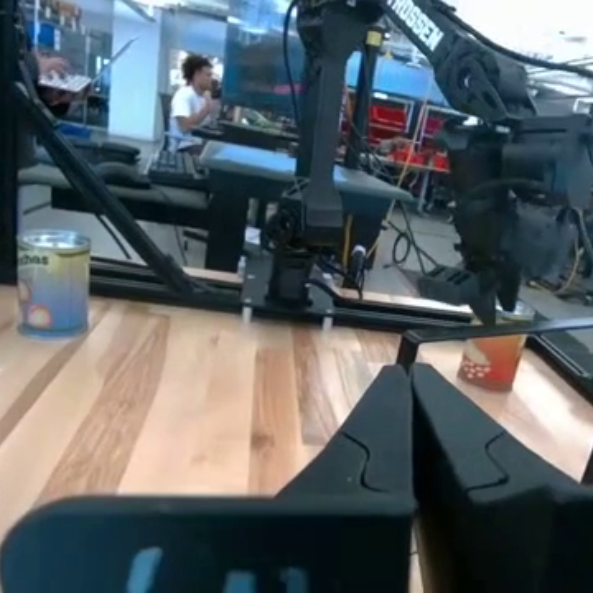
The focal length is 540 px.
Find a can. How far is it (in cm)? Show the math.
Position in the image: (53, 249)
Edge pixels: (54, 231), (54, 336)
Span in pixels = 336 - 231 = 105 px
Actual span ≈ 11.1 cm
Depth = focal length * actual span / span in pixels = 540 * 11.1 / 105 = 57.1 cm
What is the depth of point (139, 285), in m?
0.724
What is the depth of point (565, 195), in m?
0.458
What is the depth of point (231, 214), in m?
1.165
